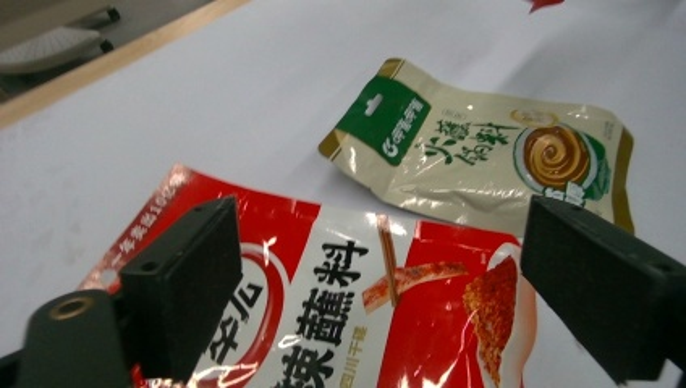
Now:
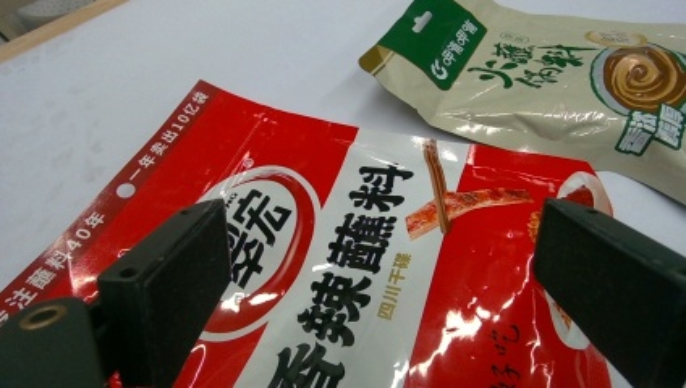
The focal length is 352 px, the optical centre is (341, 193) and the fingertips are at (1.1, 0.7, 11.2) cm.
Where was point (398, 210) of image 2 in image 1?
[356, 286]
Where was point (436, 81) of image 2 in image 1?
[387, 159]
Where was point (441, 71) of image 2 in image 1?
[392, 149]
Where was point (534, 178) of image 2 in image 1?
[470, 249]
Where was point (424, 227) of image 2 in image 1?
[378, 301]
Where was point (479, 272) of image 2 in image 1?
[423, 342]
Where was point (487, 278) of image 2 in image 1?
[430, 348]
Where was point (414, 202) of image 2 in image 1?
[369, 278]
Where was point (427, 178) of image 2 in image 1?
[380, 254]
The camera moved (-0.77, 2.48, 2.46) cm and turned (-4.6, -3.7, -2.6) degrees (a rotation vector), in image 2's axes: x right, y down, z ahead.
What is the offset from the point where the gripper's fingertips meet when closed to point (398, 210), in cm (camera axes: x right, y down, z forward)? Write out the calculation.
Match in image 1: (356, 286)
Lens distortion: small
With the camera's turn undone = (356, 286) rotated by (4.6, 3.7, 2.6) degrees = (375, 258)
Disparity in y = 258 − 210 = 48 px
Pixels from centre = 258 − 193 = 65 px
Depth = (focal length × move down − pixels from centre × move ahead) / disparity = (352 × 2.48 − 65 × 2.46) / 48 = (872.96 − 159.9) / 48 = 713.06 / 48 = 14.9 cm
Right of the camera = (x − centre x) × depth / focal length = (398 − 341) × 14.9 / 352 = 2.4 cm
Down from the camera = (y − centre y) × depth / focal length = (210 − 193) × 14.9 / 352 = 0.7 cm
From the fingertips = (right, down, depth) − fingertips = (2.4, 0.7, 14.9) − (1.1, 0.7, 11.2) = (1.3, 0.0, 3.7) cm
Between the fingers? no
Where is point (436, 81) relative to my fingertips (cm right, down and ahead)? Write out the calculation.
Match in image 1: (387, 159)
Lens distortion: small
With the camera's turn undone = (387, 159) rotated by (4.6, 3.7, 2.6) degrees = (413, 132)
Disparity in y = 132 − 81 = 51 px
Pixels from centre = 132 − 193 = -61 px
Depth = (focal length × move down − pixels from centre × move ahead) / disparity = (352 × 2.48 − (-61) × 2.46) / 51 = (872.96 − (-150.06)) / 51 = 1023.02 / 51 = 20.1 cm
Right of the camera = (x − centre x) × depth / focal length = (436 − 341) × 20.1 / 352 = 5.4 cm
Down from the camera = (y − centre y) × depth / focal length = (81 − 193) × 20.1 / 352 = -6.4 cm
From the fingertips = (right, down, depth) − fingertips = (5.4, -6.4, 20.1) − (1.1, 0.7, 11.2) = (4.3, -7.1, 8.9) cm
Between the fingers? no
